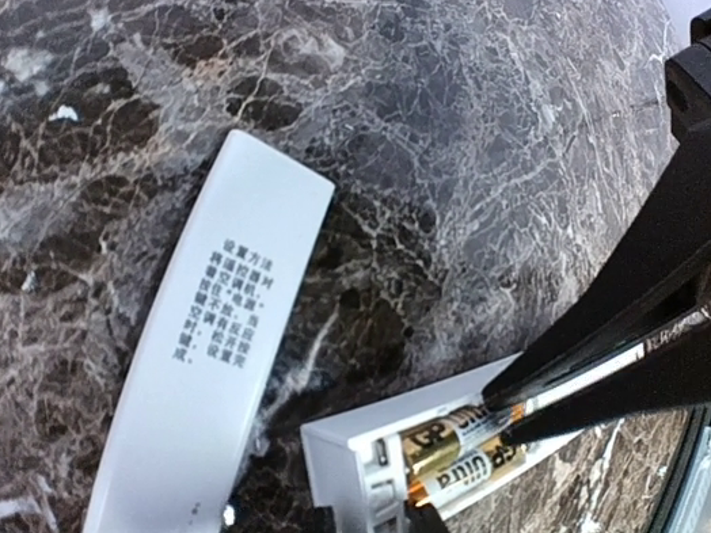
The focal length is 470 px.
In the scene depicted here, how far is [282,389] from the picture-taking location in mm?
104

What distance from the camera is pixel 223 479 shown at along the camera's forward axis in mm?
89

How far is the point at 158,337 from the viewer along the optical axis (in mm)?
84

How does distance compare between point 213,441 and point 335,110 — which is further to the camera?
point 335,110

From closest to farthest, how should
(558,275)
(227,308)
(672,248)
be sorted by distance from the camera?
1. (672,248)
2. (227,308)
3. (558,275)

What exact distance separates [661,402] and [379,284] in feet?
0.246

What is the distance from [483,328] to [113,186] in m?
0.114

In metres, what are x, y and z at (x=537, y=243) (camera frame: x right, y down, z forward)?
(0.069, -0.009, 0.166)

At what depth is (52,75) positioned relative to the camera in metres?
0.080

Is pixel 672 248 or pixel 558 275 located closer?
pixel 672 248

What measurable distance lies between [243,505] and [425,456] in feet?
0.141

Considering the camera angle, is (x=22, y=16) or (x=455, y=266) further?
(x=455, y=266)

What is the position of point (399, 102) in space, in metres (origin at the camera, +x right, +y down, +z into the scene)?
(0.013, -0.049, 0.134)

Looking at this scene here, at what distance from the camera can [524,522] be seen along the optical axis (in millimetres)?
150

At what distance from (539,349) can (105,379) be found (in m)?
0.090

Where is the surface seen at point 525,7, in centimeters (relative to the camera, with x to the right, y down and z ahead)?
(8.1, -12.5, 19.0)

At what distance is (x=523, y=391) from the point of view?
0.331 feet

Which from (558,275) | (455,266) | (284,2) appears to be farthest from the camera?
(558,275)

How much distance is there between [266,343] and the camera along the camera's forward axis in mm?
97

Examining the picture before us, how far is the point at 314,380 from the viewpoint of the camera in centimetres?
10.8

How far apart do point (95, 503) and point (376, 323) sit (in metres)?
0.080

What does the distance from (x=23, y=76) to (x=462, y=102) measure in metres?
0.131

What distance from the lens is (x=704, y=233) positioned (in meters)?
0.067
